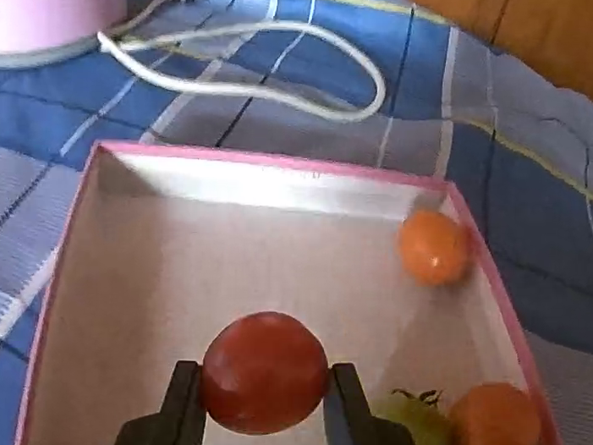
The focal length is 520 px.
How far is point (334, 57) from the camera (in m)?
0.402
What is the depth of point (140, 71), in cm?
30.7
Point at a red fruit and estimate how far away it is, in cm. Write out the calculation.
Location: (264, 374)
Endpoints: (201, 373), (326, 373)
Size in the image = 326 - 201 = 125 px
Actual size ~ 2.8 cm
Depth = focal length * actual size / size in the image = 520 * 2.8 / 125 = 11.6 cm
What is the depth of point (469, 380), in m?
0.211
